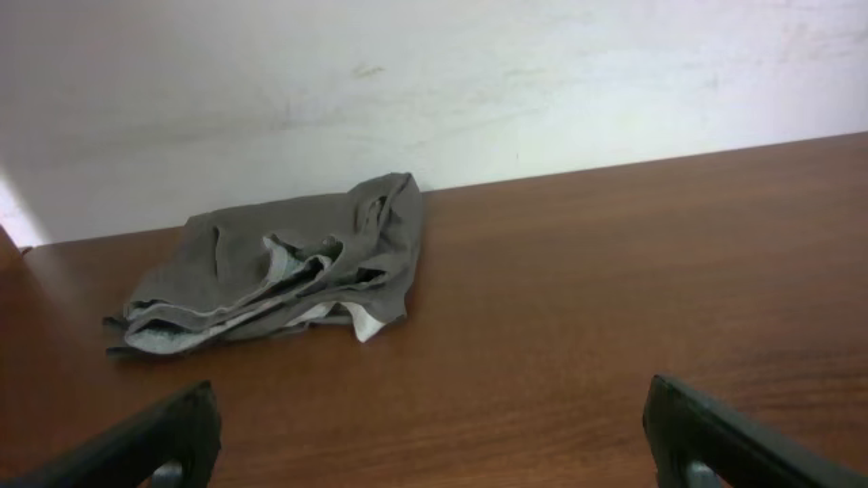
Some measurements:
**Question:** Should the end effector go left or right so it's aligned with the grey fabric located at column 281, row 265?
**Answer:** left

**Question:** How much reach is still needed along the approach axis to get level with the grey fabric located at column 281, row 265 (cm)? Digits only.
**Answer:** 27.6

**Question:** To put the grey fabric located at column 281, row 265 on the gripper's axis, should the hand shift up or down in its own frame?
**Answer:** down

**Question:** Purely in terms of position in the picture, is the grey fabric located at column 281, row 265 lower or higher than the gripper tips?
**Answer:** higher

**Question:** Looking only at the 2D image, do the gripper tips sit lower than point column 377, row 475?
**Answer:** no

